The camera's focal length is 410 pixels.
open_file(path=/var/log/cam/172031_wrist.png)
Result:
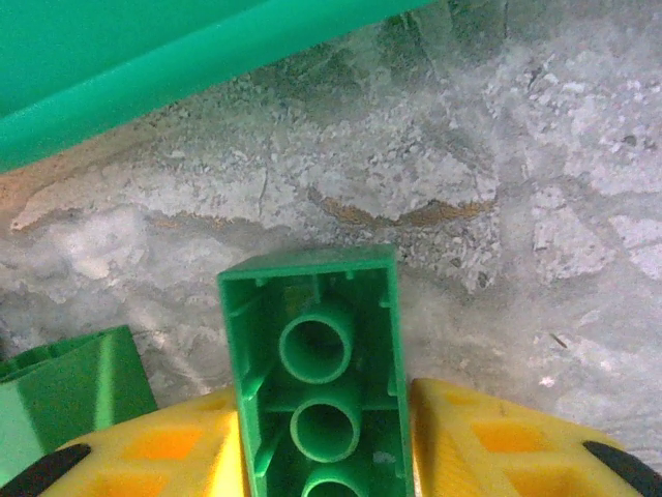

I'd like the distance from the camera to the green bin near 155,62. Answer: Looks like 5.7 centimeters.
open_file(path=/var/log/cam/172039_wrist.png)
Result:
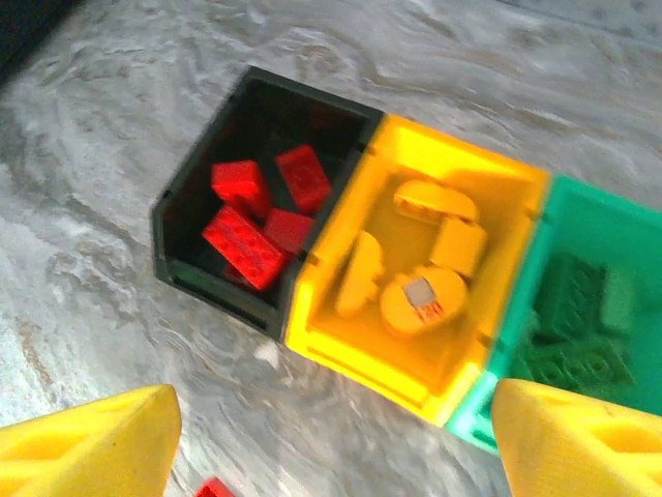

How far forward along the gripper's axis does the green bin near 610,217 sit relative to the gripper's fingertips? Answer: 17.7 centimeters from the fingertips.
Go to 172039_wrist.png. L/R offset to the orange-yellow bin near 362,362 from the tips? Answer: Should be 2.0 centimeters right.
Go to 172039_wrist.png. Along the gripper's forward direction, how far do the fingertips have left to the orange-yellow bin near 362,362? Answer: 14.7 centimeters.
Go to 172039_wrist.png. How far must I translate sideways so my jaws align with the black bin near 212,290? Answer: Best guess: 9.2 centimeters left.
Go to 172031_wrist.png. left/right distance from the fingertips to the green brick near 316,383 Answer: 0.4 centimeters left to line up with the green brick near 316,383.
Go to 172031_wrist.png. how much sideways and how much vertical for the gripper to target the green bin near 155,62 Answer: Shift it 2.6 centimeters left and 7.1 centimeters up.
